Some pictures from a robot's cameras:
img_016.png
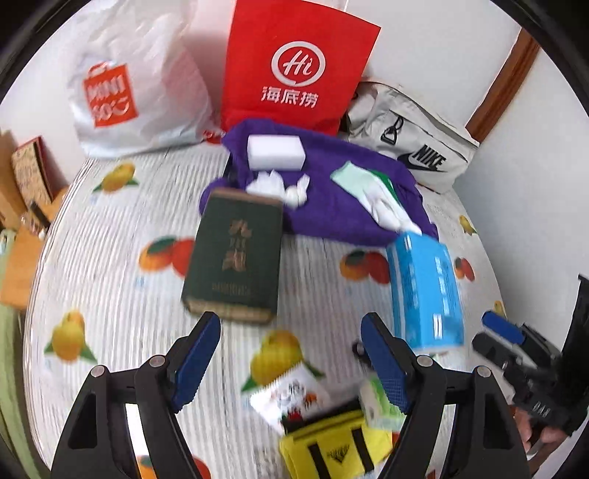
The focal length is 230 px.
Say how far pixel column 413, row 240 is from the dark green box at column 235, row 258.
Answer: About 8.7 in.
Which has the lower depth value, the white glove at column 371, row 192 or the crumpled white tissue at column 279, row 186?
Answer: The crumpled white tissue.
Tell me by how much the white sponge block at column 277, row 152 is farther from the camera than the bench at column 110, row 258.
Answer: About 3.5 in.
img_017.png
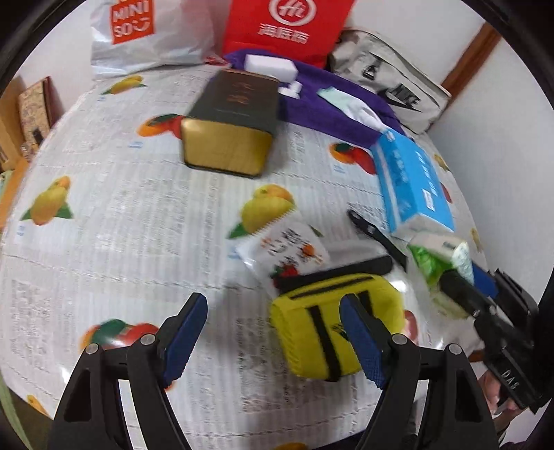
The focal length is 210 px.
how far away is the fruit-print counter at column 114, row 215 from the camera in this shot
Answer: About 5.9 in.
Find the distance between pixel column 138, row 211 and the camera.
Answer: About 6.2 in.
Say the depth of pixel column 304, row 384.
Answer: About 5.5 in.
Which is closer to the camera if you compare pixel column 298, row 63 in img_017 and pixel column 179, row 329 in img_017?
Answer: Pixel column 179, row 329 in img_017.
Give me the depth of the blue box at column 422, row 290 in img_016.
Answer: About 9.0 in.
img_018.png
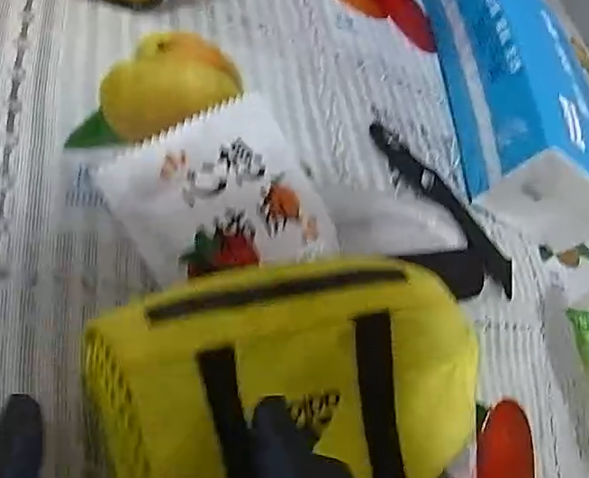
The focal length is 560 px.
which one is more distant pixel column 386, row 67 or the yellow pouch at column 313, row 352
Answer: Pixel column 386, row 67.
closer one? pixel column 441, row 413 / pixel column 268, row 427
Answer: Pixel column 268, row 427.
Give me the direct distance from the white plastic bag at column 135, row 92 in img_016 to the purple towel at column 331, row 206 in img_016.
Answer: About 12.7 in.
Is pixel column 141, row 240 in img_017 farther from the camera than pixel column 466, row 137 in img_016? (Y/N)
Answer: N.
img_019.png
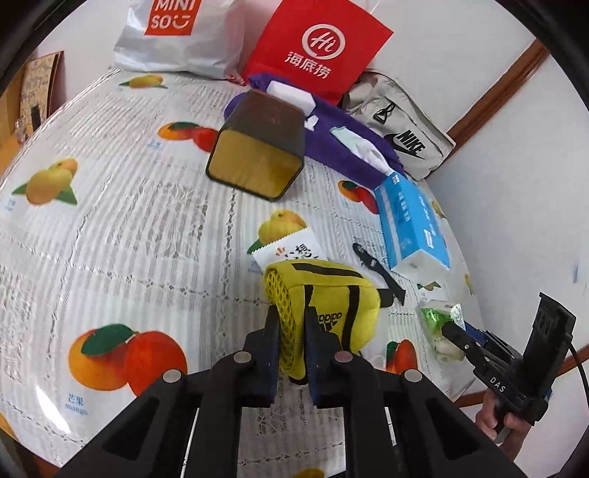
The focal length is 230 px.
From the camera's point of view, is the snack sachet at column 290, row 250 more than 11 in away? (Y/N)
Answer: N.
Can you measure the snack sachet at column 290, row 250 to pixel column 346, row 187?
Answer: About 7.0 in.
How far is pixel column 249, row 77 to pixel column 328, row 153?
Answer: About 7.8 in.
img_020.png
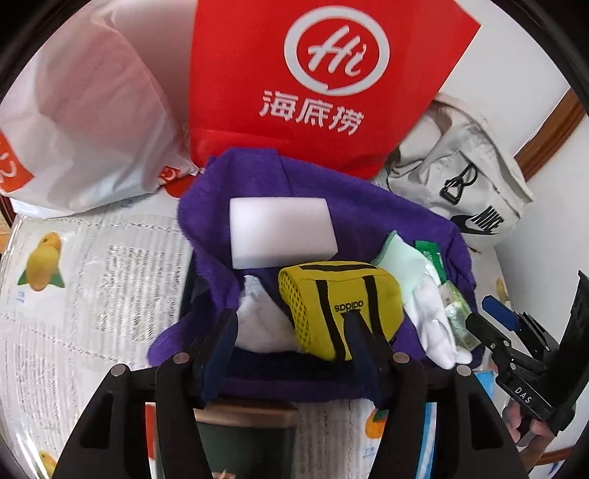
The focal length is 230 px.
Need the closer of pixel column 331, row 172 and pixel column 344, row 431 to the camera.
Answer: Pixel column 344, row 431.
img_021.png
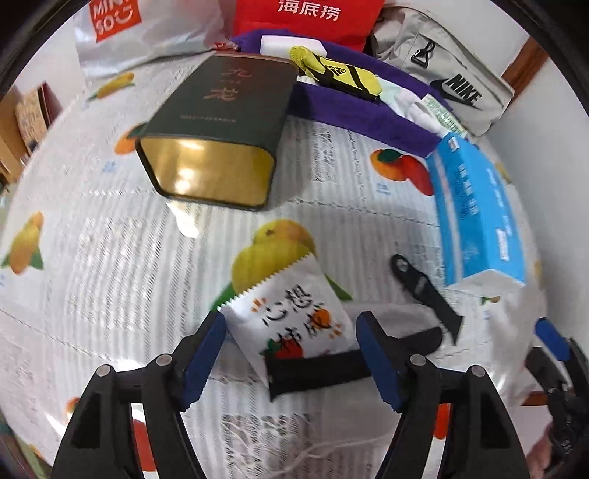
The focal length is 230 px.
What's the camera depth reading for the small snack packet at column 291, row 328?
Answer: About 4.8 in.
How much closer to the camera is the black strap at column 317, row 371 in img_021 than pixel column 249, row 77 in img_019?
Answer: 7.8 in.
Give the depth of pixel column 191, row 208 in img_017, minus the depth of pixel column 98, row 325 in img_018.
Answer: 2.3 in.
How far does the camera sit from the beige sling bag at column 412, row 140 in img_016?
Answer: About 14.2 in.
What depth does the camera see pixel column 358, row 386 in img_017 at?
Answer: About 5.8 in.
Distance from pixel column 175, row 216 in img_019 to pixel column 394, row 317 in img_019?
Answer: About 9.7 in.
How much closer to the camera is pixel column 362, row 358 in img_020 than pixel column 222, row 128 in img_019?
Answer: 3.3 in.
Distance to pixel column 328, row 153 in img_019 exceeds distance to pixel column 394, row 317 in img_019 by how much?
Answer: About 3.3 in.
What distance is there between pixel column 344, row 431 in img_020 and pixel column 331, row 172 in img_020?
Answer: About 10.0 in.
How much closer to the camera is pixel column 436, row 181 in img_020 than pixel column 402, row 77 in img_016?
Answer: 5.2 in.
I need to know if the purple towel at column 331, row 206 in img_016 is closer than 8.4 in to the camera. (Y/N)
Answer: N.
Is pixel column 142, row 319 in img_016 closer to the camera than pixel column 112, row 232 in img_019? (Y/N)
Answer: N.
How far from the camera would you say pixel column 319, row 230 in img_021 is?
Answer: About 6.2 in.
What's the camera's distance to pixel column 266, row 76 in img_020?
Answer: About 5.5 in.
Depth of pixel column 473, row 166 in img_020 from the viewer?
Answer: About 7.9 in.
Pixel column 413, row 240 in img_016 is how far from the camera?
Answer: About 10.4 in.
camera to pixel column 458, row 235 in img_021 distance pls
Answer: About 6.1 in.
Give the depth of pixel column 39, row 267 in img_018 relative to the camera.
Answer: About 5.1 in.
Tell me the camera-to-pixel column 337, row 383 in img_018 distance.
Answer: About 5.3 in.
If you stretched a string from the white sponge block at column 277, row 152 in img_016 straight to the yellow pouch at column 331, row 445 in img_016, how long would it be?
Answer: About 14.3 in.
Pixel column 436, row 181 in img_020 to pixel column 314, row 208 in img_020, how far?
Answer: About 7.4 in.
